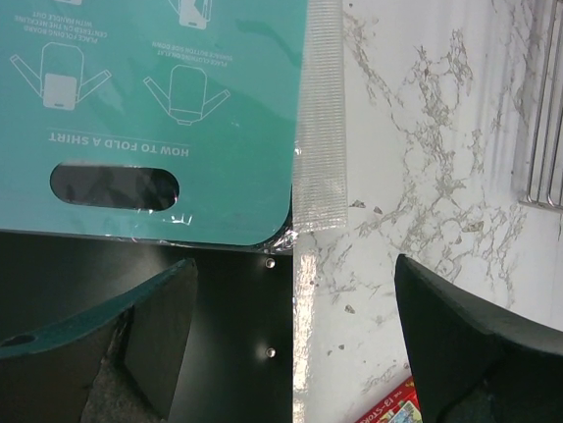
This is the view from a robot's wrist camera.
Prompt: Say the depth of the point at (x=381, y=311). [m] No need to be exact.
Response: 0.34 meters.

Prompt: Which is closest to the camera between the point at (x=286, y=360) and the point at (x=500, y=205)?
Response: The point at (x=286, y=360).

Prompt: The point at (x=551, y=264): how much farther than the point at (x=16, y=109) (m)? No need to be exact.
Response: 0.13 meters.

